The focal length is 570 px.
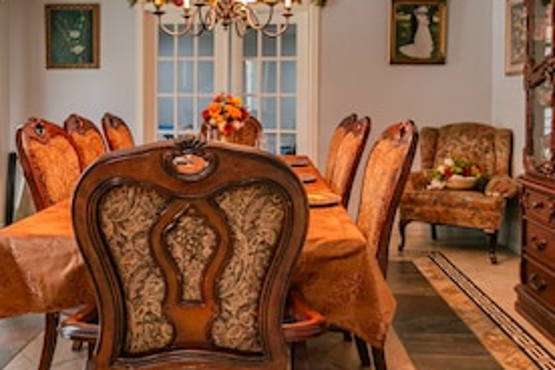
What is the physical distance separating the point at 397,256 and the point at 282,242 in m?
3.42

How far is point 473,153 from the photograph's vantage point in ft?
16.5

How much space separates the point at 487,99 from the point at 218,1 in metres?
3.36

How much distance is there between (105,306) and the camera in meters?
1.39

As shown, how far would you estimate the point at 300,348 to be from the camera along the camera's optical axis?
2419mm

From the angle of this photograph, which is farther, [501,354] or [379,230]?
[501,354]

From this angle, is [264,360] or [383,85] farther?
[383,85]

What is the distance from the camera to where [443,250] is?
4.83 meters

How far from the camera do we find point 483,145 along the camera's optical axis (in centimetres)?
501

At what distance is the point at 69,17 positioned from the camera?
5.20m

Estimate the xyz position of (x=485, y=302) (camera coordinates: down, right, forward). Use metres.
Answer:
(0.68, 1.25, 3.62)

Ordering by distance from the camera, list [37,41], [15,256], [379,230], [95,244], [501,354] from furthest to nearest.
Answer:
[37,41] > [501,354] > [379,230] > [15,256] > [95,244]

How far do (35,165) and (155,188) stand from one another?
1.22 meters

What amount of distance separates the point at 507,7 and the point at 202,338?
4527 mm

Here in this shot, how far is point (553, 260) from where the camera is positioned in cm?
302

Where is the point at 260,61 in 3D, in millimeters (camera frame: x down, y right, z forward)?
(-1214, -172, 5394)

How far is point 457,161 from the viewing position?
4908mm

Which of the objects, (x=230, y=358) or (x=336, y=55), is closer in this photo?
(x=230, y=358)

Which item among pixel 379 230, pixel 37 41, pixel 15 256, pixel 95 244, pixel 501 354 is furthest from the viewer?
pixel 37 41

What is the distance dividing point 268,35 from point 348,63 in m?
0.81

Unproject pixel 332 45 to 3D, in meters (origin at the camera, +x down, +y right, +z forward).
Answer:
(-1.34, 0.52, 5.27)

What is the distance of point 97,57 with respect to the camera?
17.3ft

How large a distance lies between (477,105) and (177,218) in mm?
4669
